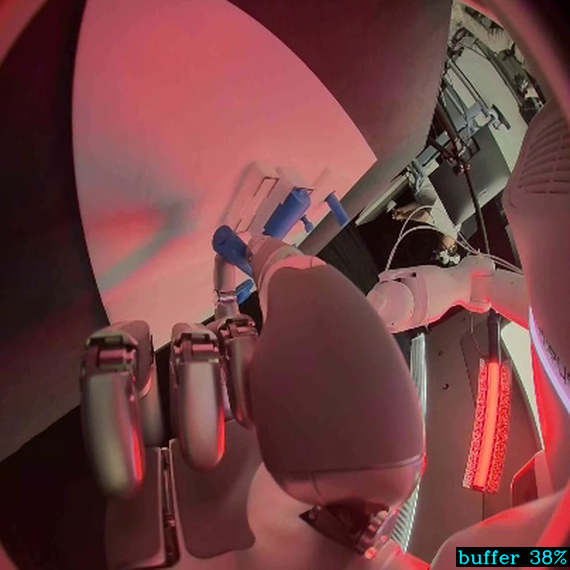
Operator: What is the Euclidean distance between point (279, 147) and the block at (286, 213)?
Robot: 0.048 metres
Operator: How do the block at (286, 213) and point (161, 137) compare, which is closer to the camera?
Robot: point (161, 137)
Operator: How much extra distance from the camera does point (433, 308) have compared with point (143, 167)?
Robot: 0.278 metres
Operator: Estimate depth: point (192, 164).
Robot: 0.090 metres
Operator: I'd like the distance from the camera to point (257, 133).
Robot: 0.104 metres
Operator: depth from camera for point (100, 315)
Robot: 0.112 metres
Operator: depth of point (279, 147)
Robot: 0.128 metres
